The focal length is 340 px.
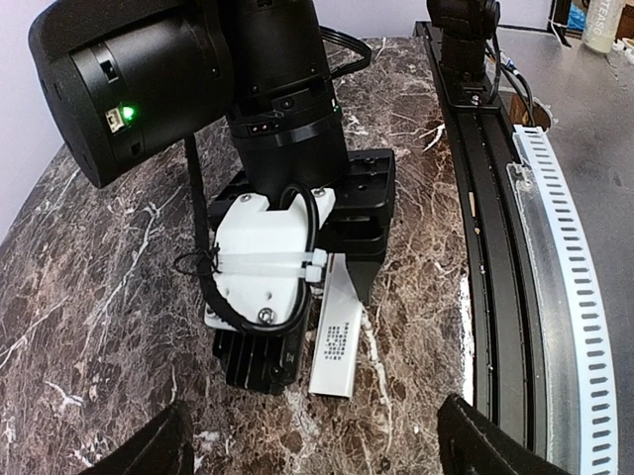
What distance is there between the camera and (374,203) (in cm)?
15.3

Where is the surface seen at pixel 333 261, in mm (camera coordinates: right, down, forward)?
(19, 18, 264)

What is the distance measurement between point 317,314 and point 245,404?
0.302 ft

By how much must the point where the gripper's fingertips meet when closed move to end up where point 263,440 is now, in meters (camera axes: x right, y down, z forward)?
(-0.036, 0.095, 0.126)

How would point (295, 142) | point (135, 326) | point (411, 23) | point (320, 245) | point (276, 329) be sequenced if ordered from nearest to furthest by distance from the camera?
point (276, 329), point (295, 142), point (320, 245), point (135, 326), point (411, 23)

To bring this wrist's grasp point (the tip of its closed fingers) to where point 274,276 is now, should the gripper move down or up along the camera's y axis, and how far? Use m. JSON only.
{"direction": "up", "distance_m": 0.039}

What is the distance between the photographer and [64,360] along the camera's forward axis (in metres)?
0.283

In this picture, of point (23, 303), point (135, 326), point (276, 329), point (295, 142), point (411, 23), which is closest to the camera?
point (276, 329)

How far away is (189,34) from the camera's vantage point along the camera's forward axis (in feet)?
0.315

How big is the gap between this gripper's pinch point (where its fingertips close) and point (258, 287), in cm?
6.0

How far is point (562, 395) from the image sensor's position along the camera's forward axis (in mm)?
184

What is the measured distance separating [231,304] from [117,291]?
254 mm

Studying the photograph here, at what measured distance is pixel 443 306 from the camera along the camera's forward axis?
250 millimetres

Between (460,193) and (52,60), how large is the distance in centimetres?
32.4

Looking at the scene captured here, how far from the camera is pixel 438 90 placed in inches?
15.83

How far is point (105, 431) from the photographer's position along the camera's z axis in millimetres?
235

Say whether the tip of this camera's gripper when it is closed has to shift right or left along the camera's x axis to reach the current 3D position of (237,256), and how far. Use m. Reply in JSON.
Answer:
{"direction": "left", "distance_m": 0.033}

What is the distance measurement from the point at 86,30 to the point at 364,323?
24.9 cm

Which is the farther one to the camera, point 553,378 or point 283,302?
point 553,378

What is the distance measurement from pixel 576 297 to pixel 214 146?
432mm

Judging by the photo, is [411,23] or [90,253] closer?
[90,253]

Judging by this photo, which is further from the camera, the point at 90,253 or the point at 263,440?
the point at 90,253

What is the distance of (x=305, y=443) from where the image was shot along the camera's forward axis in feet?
0.697

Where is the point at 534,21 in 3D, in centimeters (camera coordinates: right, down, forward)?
(44.8, -43.2, 47.3)

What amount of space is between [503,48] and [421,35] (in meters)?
0.153

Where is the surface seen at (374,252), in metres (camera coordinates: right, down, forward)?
(0.033, 0.007, 0.168)

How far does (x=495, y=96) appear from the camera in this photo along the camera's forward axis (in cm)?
36.3
